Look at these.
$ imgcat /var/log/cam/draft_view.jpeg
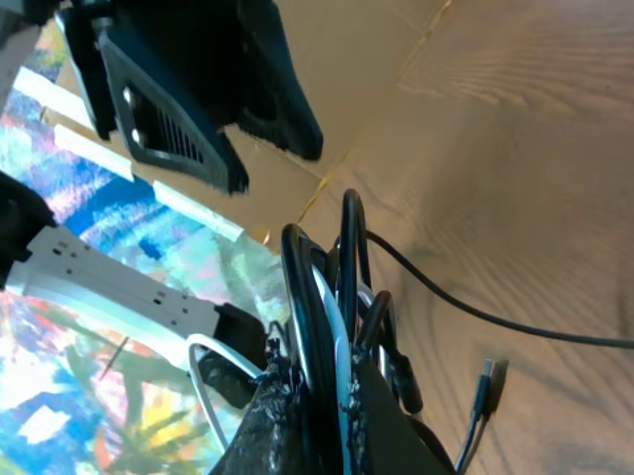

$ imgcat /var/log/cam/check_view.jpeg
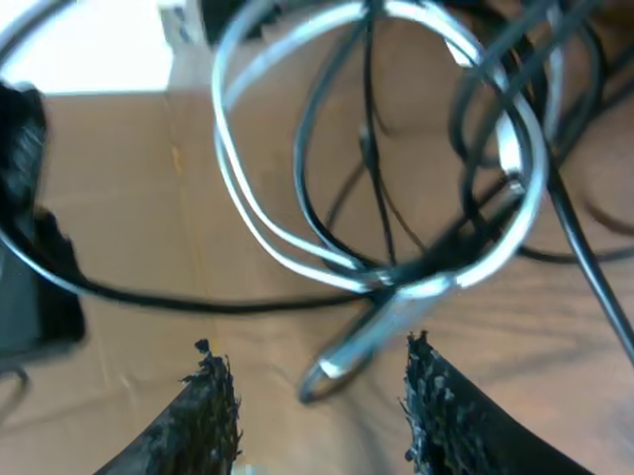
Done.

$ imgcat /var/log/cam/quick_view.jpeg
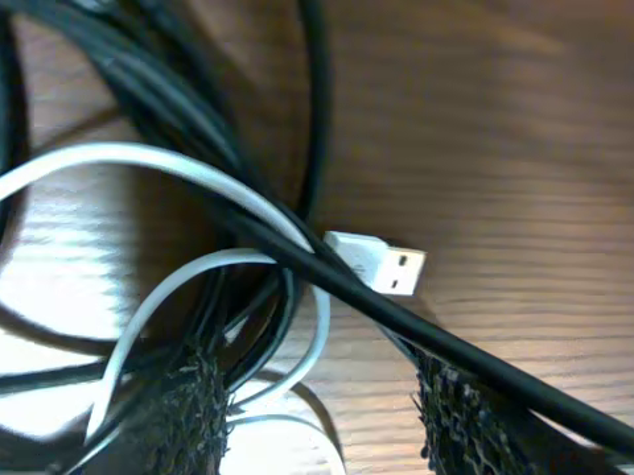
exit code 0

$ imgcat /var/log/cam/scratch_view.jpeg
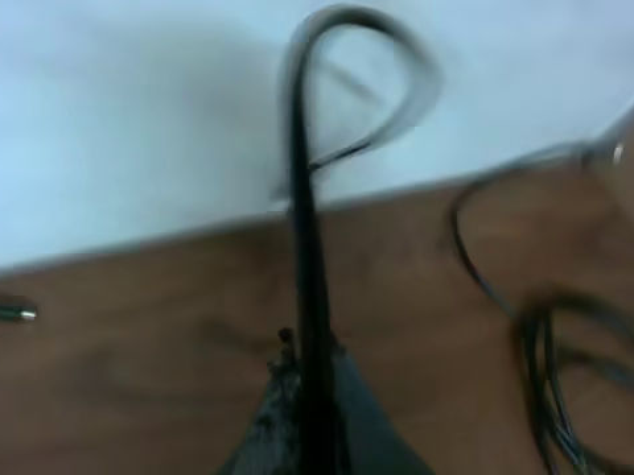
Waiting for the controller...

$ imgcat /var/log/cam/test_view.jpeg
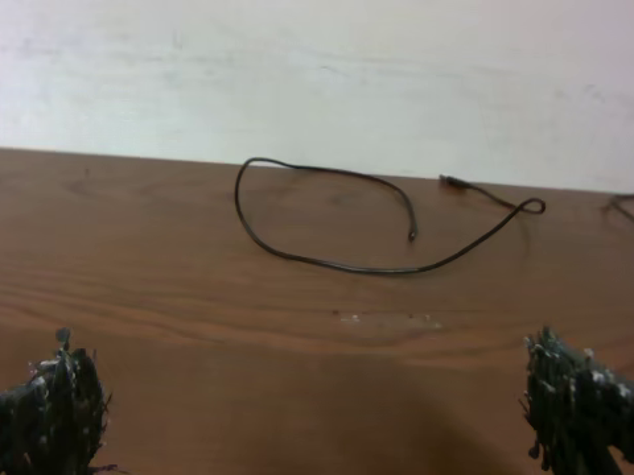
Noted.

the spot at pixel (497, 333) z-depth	35.2 cm
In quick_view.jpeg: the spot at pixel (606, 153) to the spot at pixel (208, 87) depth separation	3.2 cm
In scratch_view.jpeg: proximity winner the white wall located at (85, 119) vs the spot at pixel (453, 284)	The white wall located at (85, 119)
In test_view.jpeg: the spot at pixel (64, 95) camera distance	57.3 cm
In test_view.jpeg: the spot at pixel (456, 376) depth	31.1 cm
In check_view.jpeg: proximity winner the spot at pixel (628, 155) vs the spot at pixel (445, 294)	The spot at pixel (628, 155)
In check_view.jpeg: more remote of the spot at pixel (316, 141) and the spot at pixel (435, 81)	The spot at pixel (316, 141)
